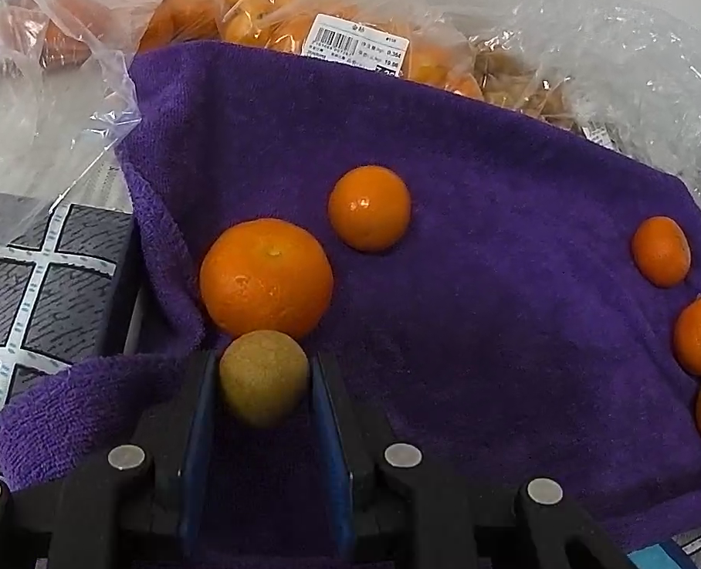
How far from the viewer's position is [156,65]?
16.9 cm

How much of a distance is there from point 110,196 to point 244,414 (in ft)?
0.345

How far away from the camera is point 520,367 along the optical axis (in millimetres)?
175

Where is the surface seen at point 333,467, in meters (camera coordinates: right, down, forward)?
(-0.002, 0.034, 0.084)

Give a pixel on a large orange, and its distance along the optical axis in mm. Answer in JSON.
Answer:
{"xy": [267, 278], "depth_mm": 131}

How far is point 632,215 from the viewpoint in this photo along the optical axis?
10.44 inches

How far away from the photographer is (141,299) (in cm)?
12.2

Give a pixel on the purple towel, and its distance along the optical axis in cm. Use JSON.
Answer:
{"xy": [500, 327], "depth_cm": 18.3}

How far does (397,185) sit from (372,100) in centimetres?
6.2

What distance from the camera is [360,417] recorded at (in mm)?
94

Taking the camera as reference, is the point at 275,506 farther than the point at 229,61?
No

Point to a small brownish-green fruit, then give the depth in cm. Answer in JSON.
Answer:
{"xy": [264, 377], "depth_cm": 10.8}

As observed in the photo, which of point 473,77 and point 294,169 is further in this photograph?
point 473,77

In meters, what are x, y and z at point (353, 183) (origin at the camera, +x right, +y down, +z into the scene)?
(0.002, -0.036, 0.168)

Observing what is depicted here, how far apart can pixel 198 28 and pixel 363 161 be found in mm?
140

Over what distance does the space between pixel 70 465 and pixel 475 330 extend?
0.475 ft

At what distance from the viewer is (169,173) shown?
0.137 meters

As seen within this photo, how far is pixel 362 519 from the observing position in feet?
0.239

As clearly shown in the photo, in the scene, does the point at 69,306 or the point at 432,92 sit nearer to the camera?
the point at 69,306

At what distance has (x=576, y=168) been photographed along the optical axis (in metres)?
0.251
